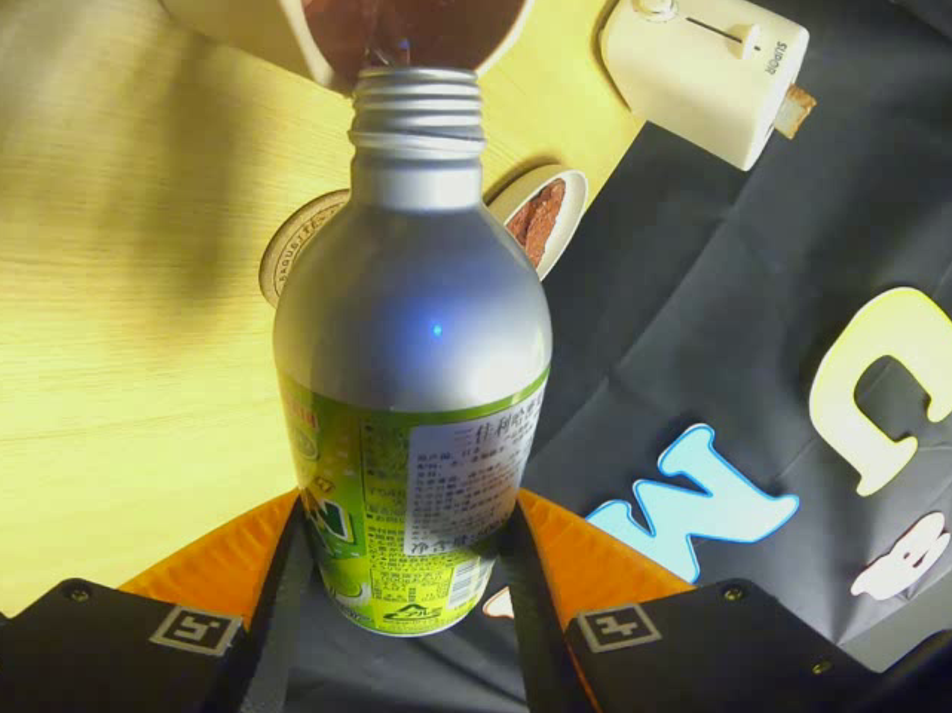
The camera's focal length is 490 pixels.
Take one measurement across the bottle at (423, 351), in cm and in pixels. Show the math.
Physical size ≈ 5.5 cm
Edges: (275, 351), (550, 351)
Apparent size = 550 - 275 = 275 px
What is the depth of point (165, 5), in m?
0.149
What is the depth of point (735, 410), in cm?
57.8
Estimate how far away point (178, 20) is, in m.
0.158
